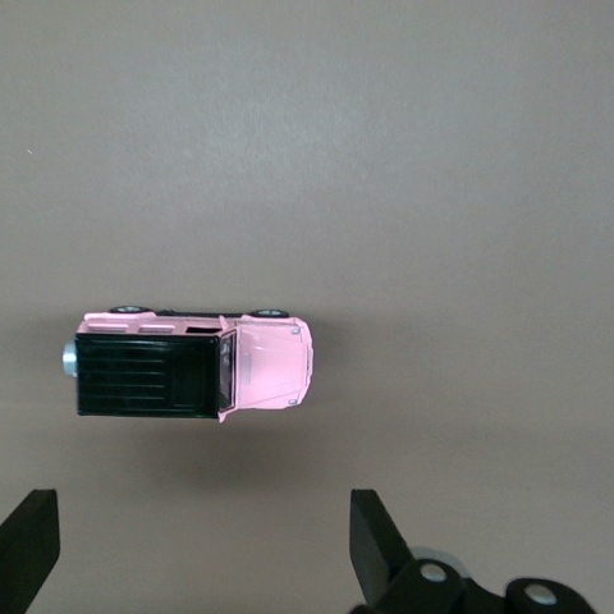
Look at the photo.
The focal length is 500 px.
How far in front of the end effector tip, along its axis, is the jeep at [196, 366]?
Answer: approximately 8.4 centimetres
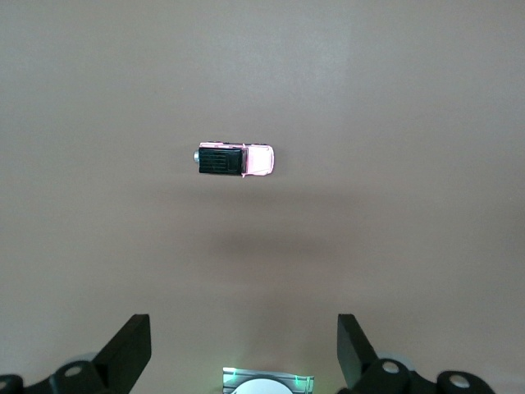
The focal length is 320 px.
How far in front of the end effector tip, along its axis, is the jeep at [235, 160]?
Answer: approximately 36.3 centimetres
